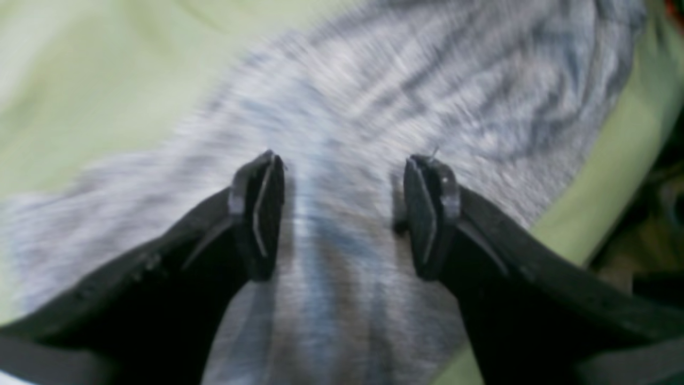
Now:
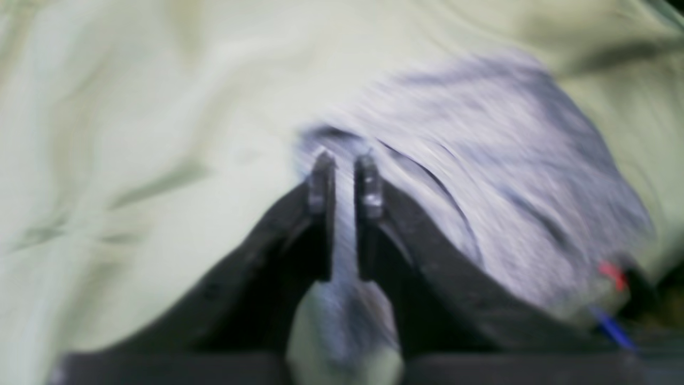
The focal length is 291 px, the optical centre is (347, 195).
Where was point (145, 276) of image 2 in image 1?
out of view
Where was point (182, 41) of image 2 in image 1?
out of view
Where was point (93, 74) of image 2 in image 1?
out of view
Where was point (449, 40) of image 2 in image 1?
[266, 28]
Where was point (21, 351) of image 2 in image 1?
out of view
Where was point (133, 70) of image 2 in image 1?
out of view
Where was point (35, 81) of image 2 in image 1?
out of view
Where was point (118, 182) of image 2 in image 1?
out of view
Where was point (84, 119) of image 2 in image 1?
out of view
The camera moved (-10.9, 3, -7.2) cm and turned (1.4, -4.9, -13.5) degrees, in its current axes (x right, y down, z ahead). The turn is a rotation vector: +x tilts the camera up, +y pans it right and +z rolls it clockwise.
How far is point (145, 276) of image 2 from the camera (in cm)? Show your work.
Match in image 1: out of view, so can't triangulate
Depth by eye ~ 19.8 cm
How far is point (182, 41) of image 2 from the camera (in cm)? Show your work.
Match in image 1: out of view, so can't triangulate
Depth by eye ~ 25.6 cm
